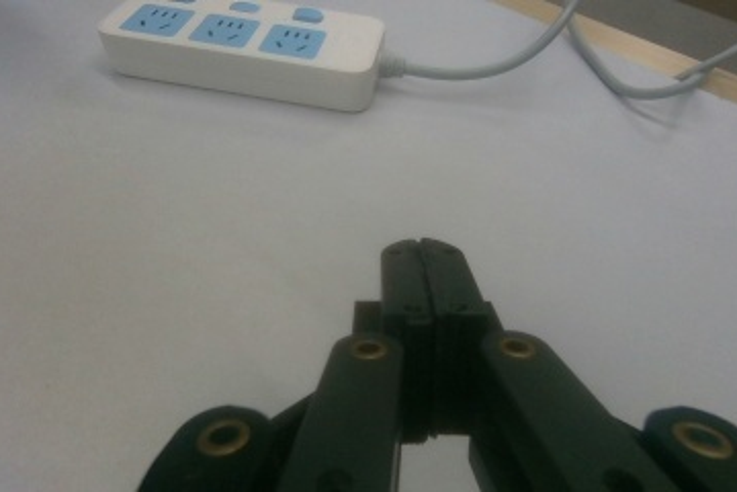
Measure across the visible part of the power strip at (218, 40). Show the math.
True size ≈ 16.6 cm
Edges: (103, 22), (378, 67)
Size in the image = √((378 − 103)² + (67 − 22)²) = 279 px
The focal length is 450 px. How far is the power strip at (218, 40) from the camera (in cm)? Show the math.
Depth = focal length × true size ÷ size in the image = 450 × 16.6 ÷ 279 = 26.8 cm
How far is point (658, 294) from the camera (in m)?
0.218
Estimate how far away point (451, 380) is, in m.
0.079
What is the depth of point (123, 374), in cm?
17.0
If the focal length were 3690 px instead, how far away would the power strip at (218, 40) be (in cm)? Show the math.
Depth = focal length × true size ÷ size in the image = 3690 × 16.6 ÷ 279 = 219.5 cm
